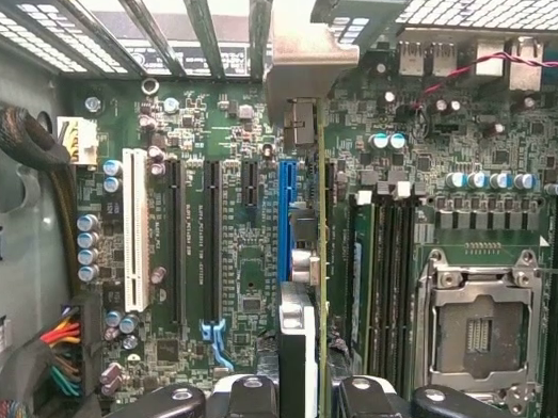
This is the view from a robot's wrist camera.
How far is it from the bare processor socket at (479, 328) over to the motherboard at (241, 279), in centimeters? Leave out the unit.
14.4
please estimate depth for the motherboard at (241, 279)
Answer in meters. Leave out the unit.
0.238
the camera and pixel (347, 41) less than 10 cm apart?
no
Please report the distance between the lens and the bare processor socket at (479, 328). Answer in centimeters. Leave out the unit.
24.6
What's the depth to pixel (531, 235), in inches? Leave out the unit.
9.7
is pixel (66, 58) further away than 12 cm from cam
yes
